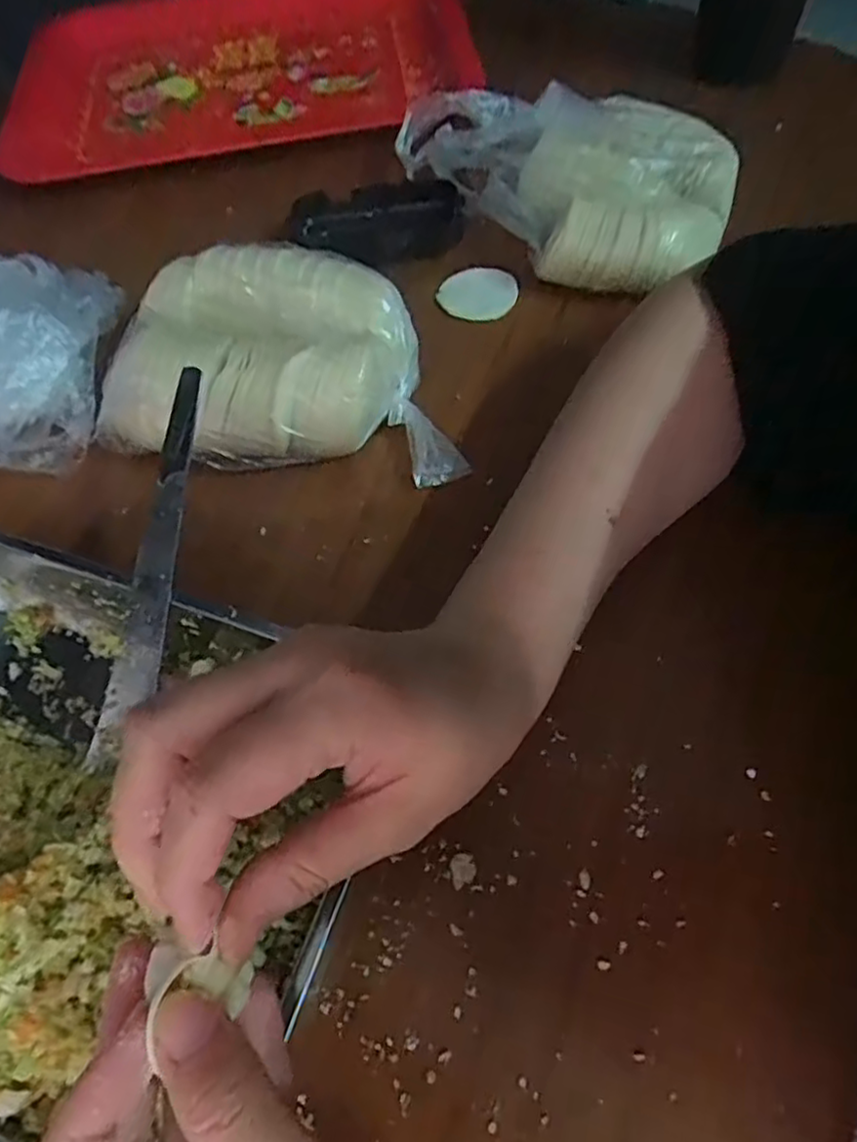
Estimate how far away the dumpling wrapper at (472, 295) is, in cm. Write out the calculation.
Opposite edges: (435, 294), (518, 294)
Real size ≈ 5.1 cm
Size in the image = 518 - 435 = 83 px
Focal length ≈ 680 px
Distance from the camera = focal length · real size / size in the image = 680 · 5.1 / 83 = 41.8 cm
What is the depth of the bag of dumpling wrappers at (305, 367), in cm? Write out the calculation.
Opposite edges: (95, 430), (468, 469)
Real size ≈ 20.5 cm
Size in the image = √((468 - 95)² + (469 - 430)²) = 375 px
Distance from the camera = focal length · real size / size in the image = 680 · 20.5 / 375 = 37.2 cm
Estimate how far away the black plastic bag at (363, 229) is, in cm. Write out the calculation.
Opposite edges: (284, 239), (464, 216)
Real size ≈ 12.1 cm
Size in the image = √((464 - 284)² + (239 - 216)²) = 181 px
Distance from the camera = focal length · real size / size in the image = 680 · 12.1 / 181 = 45.5 cm
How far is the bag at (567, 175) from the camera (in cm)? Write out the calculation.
Opposite edges: (395, 154), (730, 217)
Real size ≈ 21.3 cm
Size in the image = √((730 - 395)² + (217 - 154)²) = 341 px
Distance from the camera = focal length · real size / size in the image = 680 · 21.3 / 341 = 42.5 cm
